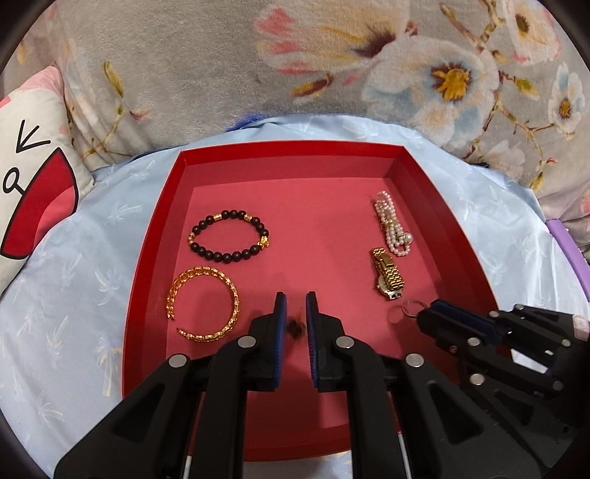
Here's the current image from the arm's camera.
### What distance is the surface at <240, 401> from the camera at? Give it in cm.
Around 5.4 centimeters.

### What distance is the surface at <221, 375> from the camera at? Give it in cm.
Around 6.0 centimeters.

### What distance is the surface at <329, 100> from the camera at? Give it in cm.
Around 26.0 centimeters.

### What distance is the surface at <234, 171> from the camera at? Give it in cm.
Around 22.6 centimeters.

